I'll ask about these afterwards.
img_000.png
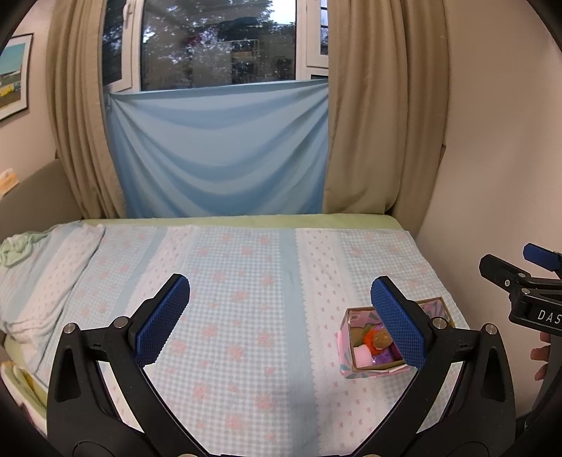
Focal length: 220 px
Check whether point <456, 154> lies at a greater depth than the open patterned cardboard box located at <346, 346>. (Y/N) Y
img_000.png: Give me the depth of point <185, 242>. 0.846 metres from the camera.
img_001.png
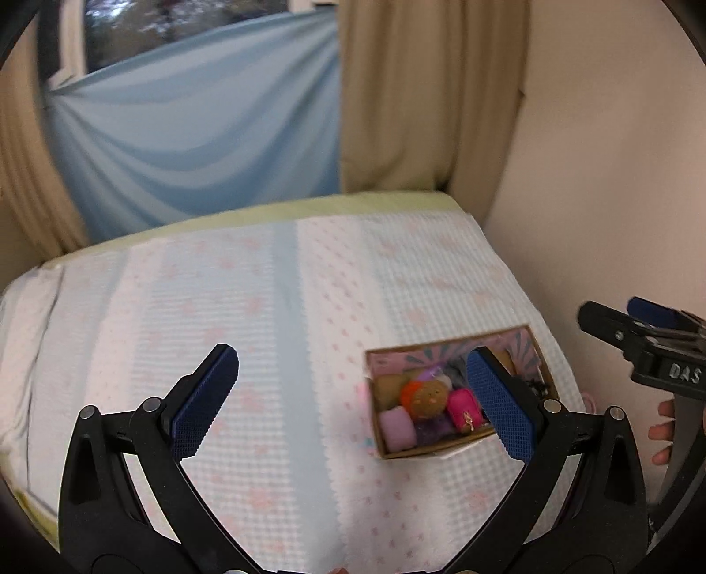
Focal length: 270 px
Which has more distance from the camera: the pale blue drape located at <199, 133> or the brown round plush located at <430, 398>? The pale blue drape.
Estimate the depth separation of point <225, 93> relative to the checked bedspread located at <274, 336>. Point <225, 93> is farther by 0.118 metres.
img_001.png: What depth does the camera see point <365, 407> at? Looks like 0.394 metres.
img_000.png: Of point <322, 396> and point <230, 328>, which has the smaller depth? Going with point <322, 396>.
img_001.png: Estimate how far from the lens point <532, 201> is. Somewhere near 0.589 metres.
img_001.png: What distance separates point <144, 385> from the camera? I'd estimate 0.374 metres.
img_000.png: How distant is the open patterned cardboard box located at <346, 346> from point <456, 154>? Straight line: 0.838 metres.
